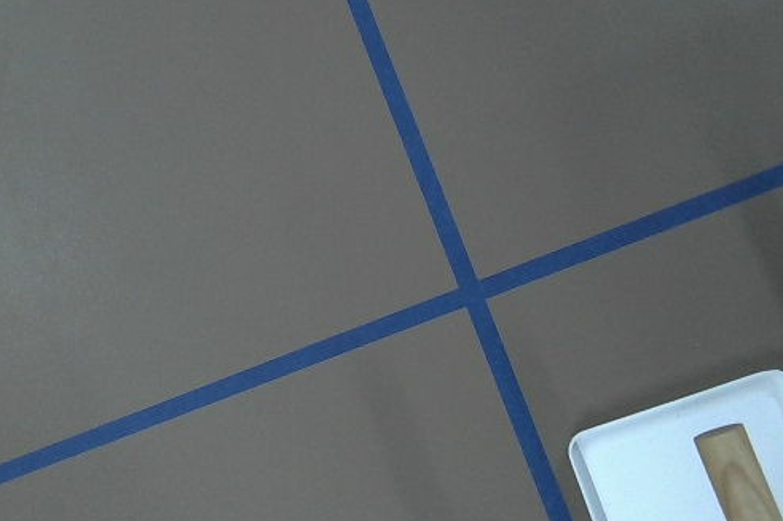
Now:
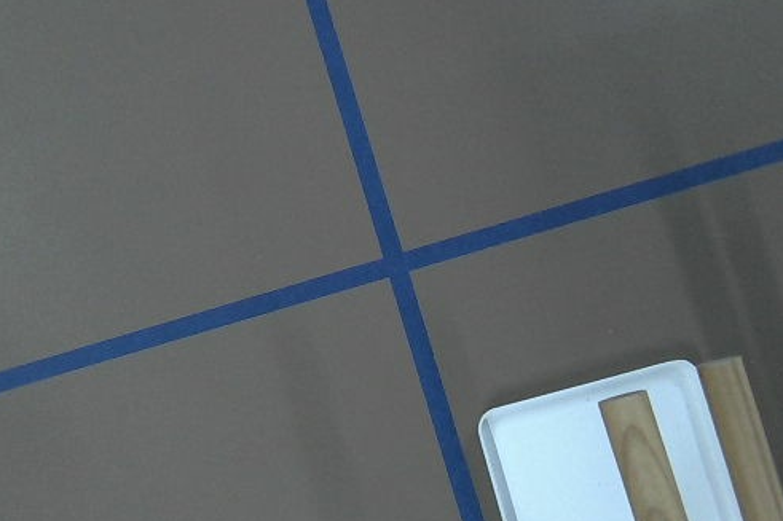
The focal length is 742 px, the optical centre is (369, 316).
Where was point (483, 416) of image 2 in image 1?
[573, 440]
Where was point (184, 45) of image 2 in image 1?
[248, 97]
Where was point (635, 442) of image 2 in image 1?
[736, 479]
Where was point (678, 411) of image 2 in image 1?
[775, 422]
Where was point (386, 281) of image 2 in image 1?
[464, 310]
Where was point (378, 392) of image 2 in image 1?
[464, 422]
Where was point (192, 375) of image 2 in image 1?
[282, 416]
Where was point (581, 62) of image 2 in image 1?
[645, 73]
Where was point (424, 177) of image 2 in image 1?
[494, 204]
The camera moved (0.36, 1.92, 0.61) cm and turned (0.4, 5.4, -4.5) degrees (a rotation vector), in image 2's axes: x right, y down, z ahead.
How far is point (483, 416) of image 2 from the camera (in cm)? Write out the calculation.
Match in image 1: (573, 440)
Lens distortion: small
Corrected for the turn = (573, 440) rotated by (-0.4, -5.4, 4.5) degrees = (489, 455)
Disparity in y = 455 - 416 = 39 px
Pixels from centre = 455 - 316 = 139 px
Depth = (focal length * move down - pixels from centre * move ahead) / disparity = (742 * 1.92 - 139 * 0.61) / 39 = (1424.64 - 84.79) / 39 = 1339.85 / 39 = 34.4 cm
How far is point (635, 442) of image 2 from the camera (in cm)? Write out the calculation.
Match in image 1: (736, 479)
Lens distortion: small
Corrected for the turn = (736, 479) rotated by (-0.4, -5.4, 4.5) degrees = (640, 502)
Disparity in y = 502 - 442 = 60 px
Pixels from centre = 502 - 316 = 186 px
Depth = (focal length * move down - pixels from centre * move ahead) / disparity = (742 * 1.92 - 186 * 0.61) / 60 = (1424.64 - 113.46) / 60 = 1311.18 / 60 = 21.9 cm
